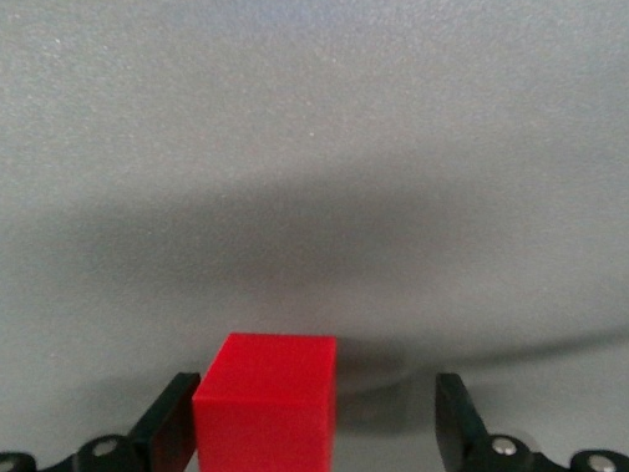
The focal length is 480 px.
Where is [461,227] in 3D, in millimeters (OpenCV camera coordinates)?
(43, -3, 139)

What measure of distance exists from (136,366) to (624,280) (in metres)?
0.155

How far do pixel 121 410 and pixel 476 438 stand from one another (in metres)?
0.116

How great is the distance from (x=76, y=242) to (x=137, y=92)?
0.050 meters

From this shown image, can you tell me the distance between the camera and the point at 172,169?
142mm

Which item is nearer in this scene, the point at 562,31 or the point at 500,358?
the point at 562,31

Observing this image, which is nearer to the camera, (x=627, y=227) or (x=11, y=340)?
(x=627, y=227)

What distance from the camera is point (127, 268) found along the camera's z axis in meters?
0.152

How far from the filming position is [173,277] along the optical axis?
0.151 metres

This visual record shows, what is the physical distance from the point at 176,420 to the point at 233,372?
2.2cm

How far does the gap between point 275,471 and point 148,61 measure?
0.115m

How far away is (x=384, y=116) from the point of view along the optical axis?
13.3cm

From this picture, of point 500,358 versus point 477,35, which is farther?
point 500,358

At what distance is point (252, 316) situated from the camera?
0.152 meters

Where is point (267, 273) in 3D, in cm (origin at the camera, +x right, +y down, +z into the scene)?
(-1.4, 1.1, 14.8)

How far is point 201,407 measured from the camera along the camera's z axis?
4.76 inches

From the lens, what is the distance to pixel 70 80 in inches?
5.45

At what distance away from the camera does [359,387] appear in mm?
155

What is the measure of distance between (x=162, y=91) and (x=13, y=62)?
0.043m

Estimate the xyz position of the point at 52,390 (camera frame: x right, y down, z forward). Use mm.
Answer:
(-88, 52, 166)

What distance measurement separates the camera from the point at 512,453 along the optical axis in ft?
0.341
